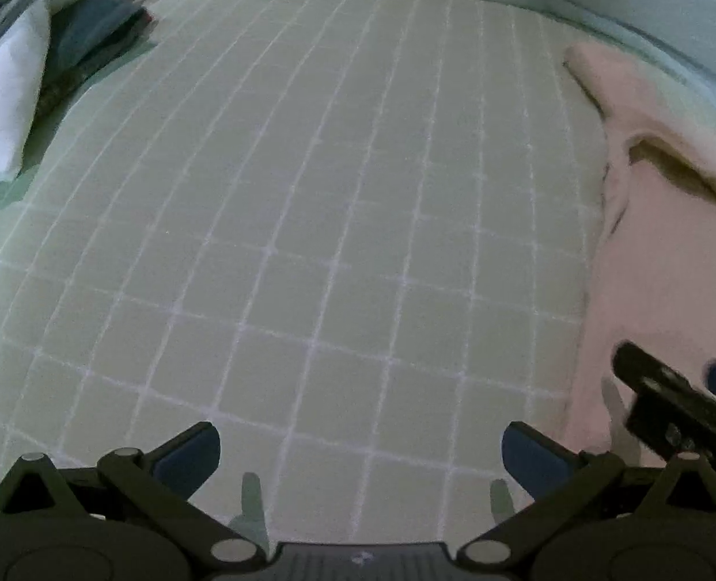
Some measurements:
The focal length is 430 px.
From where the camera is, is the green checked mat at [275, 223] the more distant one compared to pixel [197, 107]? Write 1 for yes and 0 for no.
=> 0
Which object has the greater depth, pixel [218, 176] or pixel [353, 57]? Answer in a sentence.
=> Pixel [353, 57], it's more distant.
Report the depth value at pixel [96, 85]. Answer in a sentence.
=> It's roughly 29.8 cm from the lens.
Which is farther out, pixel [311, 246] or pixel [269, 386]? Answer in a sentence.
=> Pixel [311, 246] is deeper.
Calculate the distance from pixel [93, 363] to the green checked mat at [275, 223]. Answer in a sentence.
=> They're about 12.7 cm apart.
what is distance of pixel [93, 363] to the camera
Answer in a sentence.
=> It's roughly 19.3 cm from the lens.
